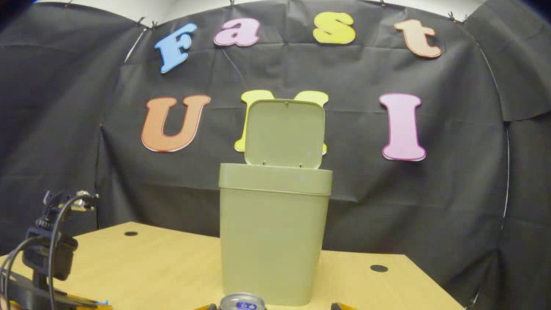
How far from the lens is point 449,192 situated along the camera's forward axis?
0.662m

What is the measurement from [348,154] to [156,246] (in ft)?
2.459

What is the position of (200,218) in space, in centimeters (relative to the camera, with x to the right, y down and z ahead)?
(-29.7, 26.8, 84.8)

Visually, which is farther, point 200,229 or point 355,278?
point 200,229

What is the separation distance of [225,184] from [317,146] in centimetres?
26.7

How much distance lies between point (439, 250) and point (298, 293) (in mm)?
630

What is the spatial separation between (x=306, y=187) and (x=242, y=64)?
84.6 cm

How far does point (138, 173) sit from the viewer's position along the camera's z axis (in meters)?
0.907

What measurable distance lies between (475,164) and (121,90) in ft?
5.404

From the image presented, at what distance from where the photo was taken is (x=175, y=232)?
2.665ft

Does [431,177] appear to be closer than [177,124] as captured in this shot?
Yes

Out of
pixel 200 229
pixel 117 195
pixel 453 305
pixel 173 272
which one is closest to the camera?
pixel 453 305

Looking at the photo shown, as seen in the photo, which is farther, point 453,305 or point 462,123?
point 462,123

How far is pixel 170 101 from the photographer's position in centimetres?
98.3

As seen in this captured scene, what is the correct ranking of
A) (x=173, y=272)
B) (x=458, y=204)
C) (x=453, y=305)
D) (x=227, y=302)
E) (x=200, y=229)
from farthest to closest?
1. (x=200, y=229)
2. (x=458, y=204)
3. (x=173, y=272)
4. (x=453, y=305)
5. (x=227, y=302)

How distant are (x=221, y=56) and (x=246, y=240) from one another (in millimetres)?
982

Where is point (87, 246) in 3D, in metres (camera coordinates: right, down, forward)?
(-0.639, 0.292, 0.533)

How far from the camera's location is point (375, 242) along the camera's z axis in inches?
28.45

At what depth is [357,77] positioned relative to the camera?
0.873 m

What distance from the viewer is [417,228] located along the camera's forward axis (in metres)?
0.685

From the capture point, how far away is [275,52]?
977 mm

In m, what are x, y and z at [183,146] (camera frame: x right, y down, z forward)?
(-0.375, -0.052, 0.913)

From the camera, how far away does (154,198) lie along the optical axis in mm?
883
